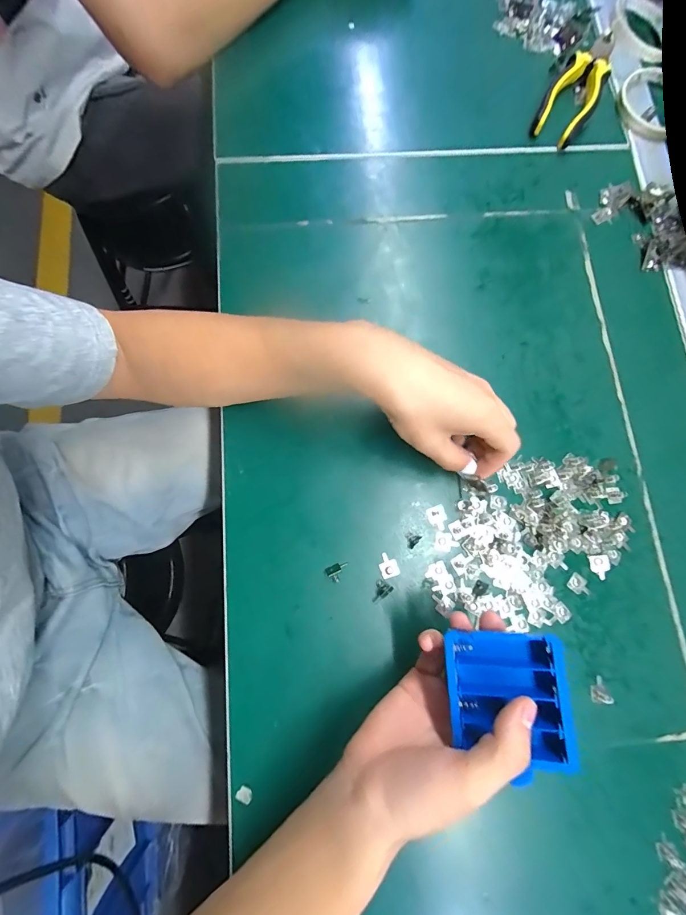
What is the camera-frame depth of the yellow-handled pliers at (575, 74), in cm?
41.4
